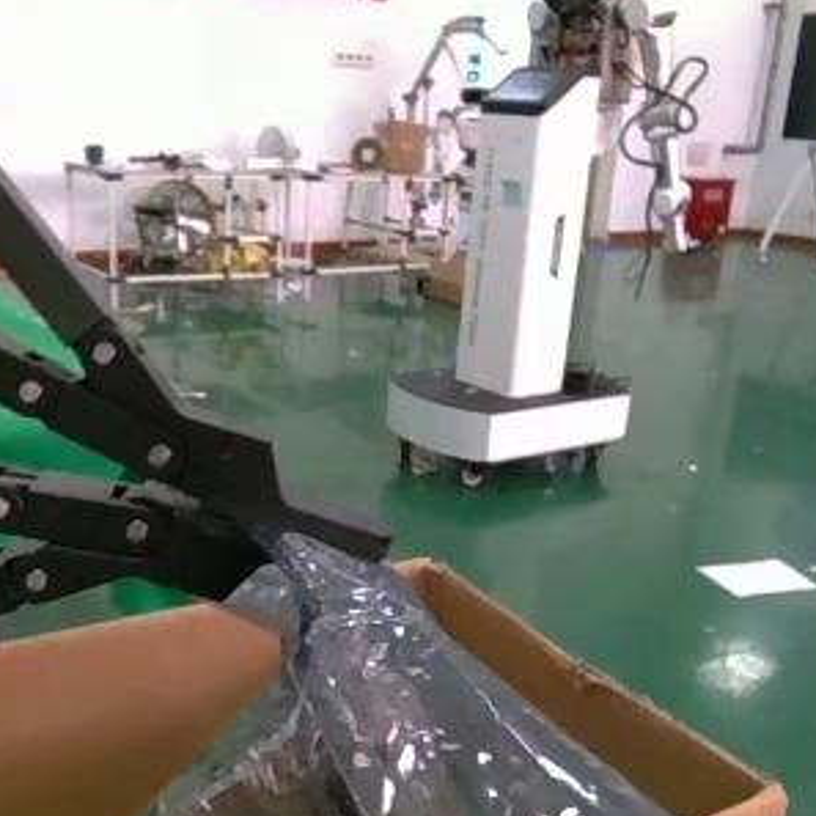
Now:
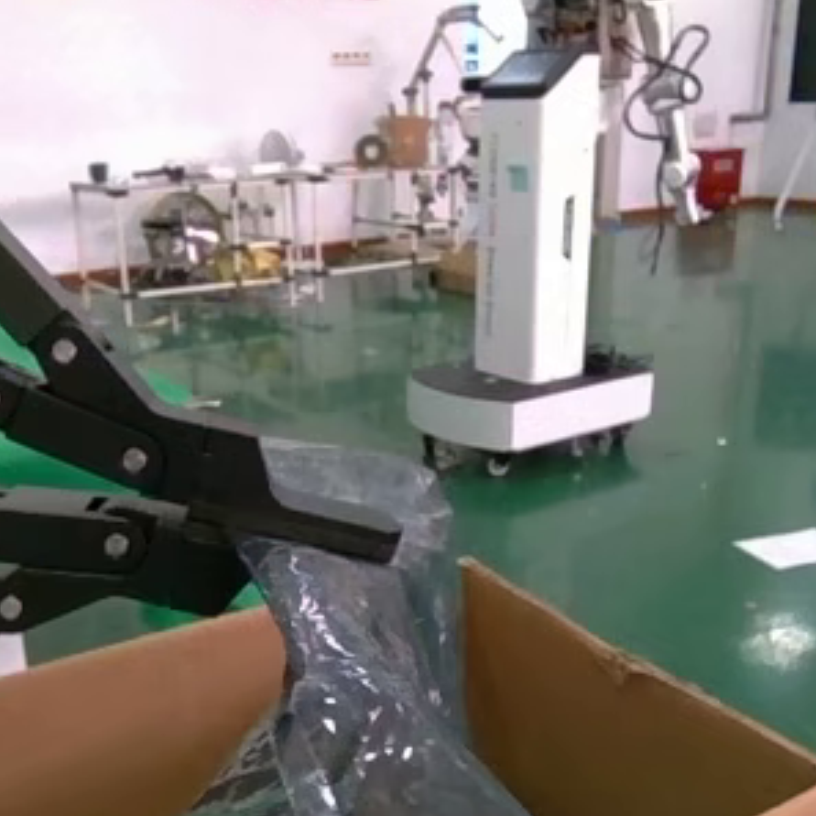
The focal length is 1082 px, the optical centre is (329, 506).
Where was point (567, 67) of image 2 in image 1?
[567, 88]
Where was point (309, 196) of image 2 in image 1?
[302, 194]
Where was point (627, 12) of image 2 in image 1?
[630, 38]
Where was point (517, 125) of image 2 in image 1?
[515, 141]
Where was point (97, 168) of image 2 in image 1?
[93, 151]
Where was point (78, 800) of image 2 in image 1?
[52, 771]
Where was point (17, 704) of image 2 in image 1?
[1, 674]
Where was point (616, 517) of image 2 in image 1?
[584, 535]
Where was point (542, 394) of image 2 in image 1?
[520, 408]
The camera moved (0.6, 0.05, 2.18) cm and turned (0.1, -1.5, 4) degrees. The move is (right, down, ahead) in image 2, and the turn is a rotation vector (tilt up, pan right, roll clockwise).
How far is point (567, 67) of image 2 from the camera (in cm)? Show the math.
Match in image 1: (567, 88)
Lens distortion: small
With the camera's turn undone = (567, 88) rotated by (-0.1, 1.5, -4) degrees = (567, 71)
Parallax in y = 71 - 67 = 4 px, too small to triangulate
Depth ~ 292.6 cm
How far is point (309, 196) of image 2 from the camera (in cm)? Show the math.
Match in image 1: (302, 194)
Lens distortion: small
With the camera's turn undone = (302, 194) rotated by (-0.1, 1.5, -4) degrees = (309, 198)
Parallax in y = 198 - 196 = 2 px, too small to triangulate
Depth ~ 595.1 cm
